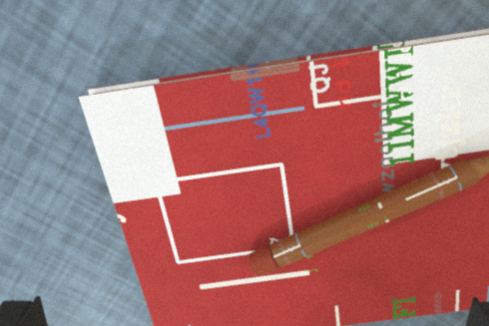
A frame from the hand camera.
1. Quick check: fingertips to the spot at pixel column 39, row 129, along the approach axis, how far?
3.5 inches
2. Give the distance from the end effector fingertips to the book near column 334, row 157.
3.4 inches
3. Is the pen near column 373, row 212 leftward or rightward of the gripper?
right
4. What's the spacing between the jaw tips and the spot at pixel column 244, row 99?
3.4 inches
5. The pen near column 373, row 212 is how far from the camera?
7.3 inches
